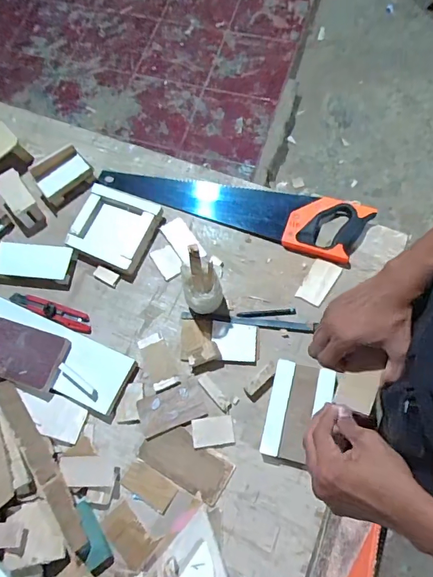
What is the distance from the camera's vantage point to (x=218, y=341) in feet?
2.282

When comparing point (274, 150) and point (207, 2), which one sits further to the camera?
point (207, 2)

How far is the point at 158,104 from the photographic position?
1.580 m

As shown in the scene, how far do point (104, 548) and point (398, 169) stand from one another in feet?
5.069

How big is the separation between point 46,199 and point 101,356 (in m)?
0.333

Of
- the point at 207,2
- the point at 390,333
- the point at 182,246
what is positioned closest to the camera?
the point at 390,333

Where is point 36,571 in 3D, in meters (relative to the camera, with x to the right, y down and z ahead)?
(-0.256, 0.403, 0.591)

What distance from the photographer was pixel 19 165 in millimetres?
830

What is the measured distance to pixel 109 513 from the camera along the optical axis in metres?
0.619

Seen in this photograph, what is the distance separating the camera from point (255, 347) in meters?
0.696

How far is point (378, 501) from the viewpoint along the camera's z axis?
393 millimetres

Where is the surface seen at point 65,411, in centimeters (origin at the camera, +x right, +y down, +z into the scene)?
(-24.4, 19.8, 66.9)

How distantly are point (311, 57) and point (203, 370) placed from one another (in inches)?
60.43

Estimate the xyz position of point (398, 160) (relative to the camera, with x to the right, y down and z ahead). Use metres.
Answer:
(0.700, -0.491, 1.596)

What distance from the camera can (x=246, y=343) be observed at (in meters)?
0.698

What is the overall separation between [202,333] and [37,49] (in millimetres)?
1550

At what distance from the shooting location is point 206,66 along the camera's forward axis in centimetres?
161.0

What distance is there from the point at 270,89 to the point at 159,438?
1.392 metres

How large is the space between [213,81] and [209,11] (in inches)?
13.55

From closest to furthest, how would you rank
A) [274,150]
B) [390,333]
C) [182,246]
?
[390,333], [182,246], [274,150]

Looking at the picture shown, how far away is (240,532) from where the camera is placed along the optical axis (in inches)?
24.09

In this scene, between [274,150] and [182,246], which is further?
[274,150]

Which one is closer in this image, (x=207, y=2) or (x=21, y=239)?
(x=21, y=239)
